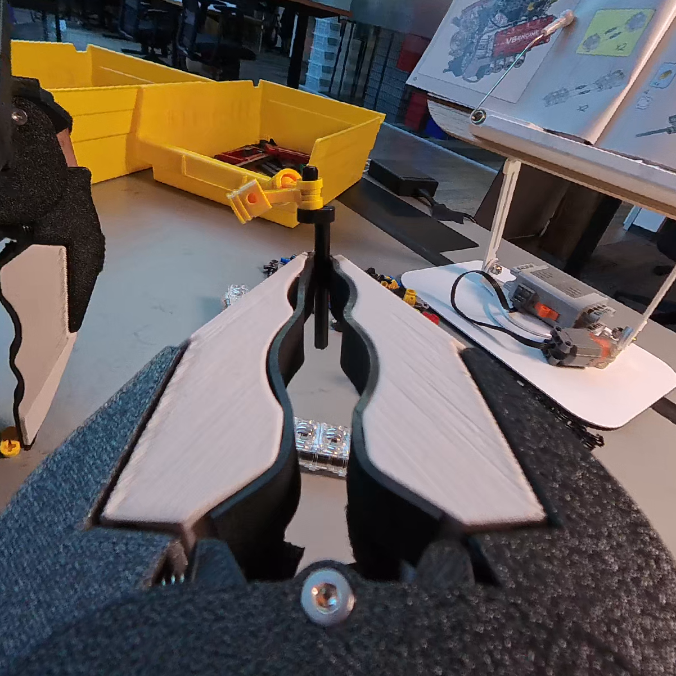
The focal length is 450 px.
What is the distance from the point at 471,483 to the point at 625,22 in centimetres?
37.2

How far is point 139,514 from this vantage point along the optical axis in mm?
65

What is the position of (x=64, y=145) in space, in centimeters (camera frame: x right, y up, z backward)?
(-12.3, 8.7, -19.3)

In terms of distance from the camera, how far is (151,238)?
1.352ft

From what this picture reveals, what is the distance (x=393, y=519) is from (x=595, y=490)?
1.20 inches

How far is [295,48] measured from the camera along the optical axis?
3.180 m

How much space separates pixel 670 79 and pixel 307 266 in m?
0.309

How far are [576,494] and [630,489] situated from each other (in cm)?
27.1

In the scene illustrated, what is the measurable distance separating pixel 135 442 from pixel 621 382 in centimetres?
40.7

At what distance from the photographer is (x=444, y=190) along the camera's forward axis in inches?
130.10

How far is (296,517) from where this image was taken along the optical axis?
225 millimetres

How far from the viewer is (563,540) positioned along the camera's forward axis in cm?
6.5

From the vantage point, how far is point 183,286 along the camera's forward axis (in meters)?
0.361

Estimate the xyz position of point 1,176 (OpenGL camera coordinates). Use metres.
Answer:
(-0.127, 0.061, -0.163)

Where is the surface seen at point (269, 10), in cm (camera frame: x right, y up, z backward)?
(-56.2, 261.4, -341.3)

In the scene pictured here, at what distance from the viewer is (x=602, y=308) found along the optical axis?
0.404 meters

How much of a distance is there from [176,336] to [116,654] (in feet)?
0.914

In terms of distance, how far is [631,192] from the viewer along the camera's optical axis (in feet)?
1.004
